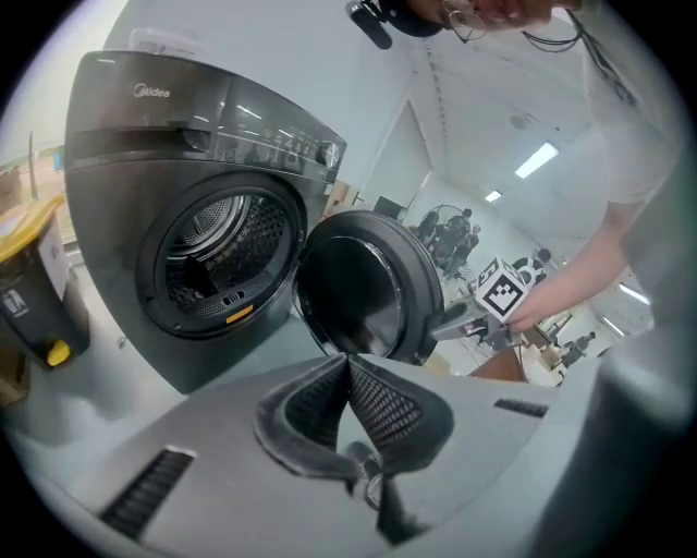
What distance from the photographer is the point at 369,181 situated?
2.158 m

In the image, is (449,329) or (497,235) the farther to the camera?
(497,235)

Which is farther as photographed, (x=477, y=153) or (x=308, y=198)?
(x=477, y=153)

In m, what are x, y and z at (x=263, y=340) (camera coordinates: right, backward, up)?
(-0.390, -0.691, -0.315)

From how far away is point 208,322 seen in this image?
37.0cm

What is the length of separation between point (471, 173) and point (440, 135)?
5.487 ft

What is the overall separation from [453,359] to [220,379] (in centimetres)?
225.9

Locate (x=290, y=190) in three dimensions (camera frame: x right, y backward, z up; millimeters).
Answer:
(-132, -351, 197)

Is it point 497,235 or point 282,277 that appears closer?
point 282,277

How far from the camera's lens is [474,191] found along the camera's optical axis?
13.226ft

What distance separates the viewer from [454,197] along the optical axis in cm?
439.2

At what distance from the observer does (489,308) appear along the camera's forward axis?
203 millimetres

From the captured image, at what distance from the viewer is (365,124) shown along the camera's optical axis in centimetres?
128.5

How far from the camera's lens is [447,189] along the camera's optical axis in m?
4.452

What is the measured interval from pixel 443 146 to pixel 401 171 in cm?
165.2

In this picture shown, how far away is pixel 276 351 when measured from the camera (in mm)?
691

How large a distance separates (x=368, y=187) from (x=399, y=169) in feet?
3.291
